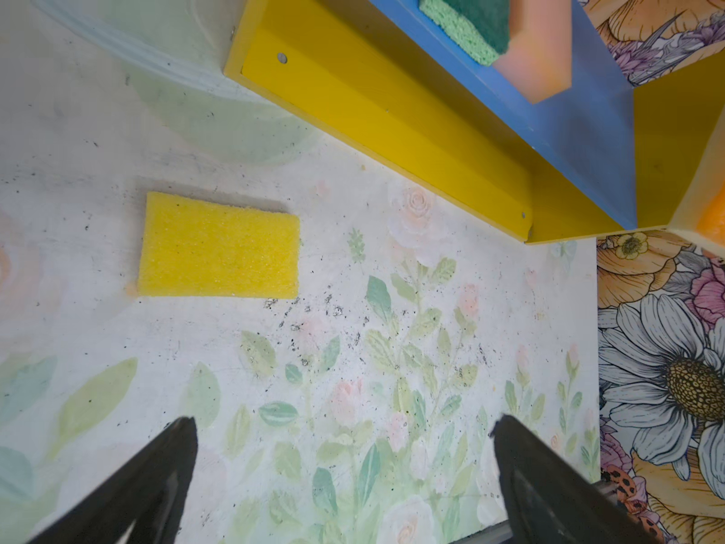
The stray yellow sponge at (217, 250) remains still. In the picture, must the cream rectangular foam sponge at (534, 65) travel down or up to get to it? -> down
Answer right or left: which side of the cream rectangular foam sponge at (534, 65) is the gripper on in the image? -> left
Moving the cream rectangular foam sponge at (534, 65) toward the stray yellow sponge at (217, 250): is that a move to the left or to the right in this view? -> left
Would the gripper's fingertips stop short of the stray yellow sponge at (217, 250) on a forward move of 31 cm? -> no
